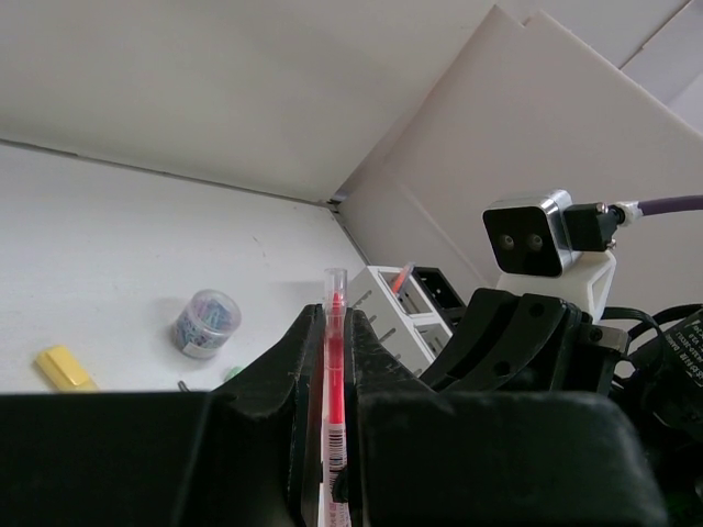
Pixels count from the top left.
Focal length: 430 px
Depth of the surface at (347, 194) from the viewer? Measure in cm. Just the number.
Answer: 103.0
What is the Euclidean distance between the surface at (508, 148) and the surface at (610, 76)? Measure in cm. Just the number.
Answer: 18.7
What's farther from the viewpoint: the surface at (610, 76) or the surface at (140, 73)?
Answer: surface at (610, 76)
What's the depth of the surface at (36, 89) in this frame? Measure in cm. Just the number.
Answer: 48.8
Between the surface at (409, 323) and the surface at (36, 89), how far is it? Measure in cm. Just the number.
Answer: 51.9
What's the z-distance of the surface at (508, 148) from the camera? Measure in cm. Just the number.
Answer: 78.5
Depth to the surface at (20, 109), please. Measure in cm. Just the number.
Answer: 49.6
